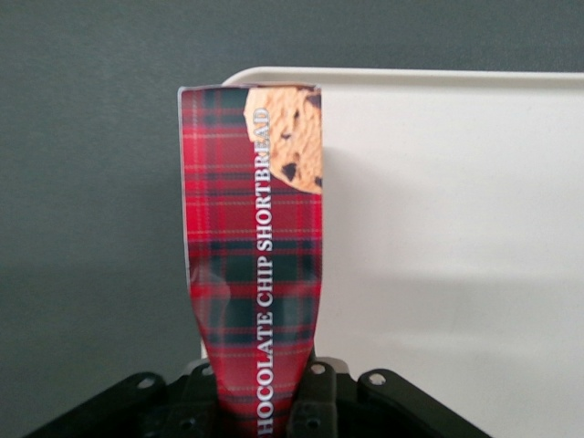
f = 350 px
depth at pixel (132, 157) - 8.2 in.
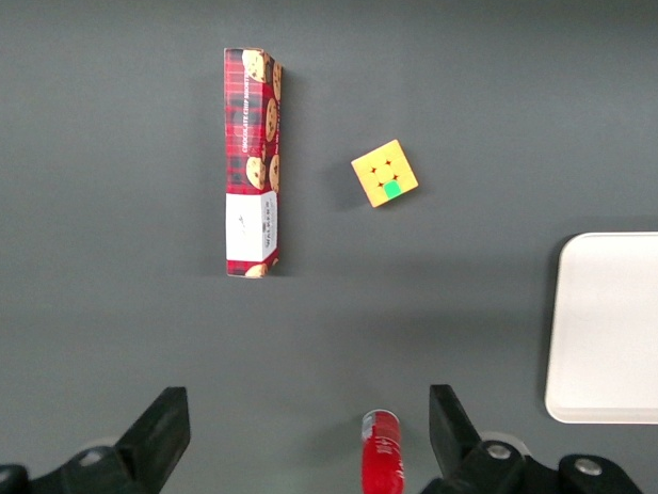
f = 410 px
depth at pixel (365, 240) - 20.9 in.
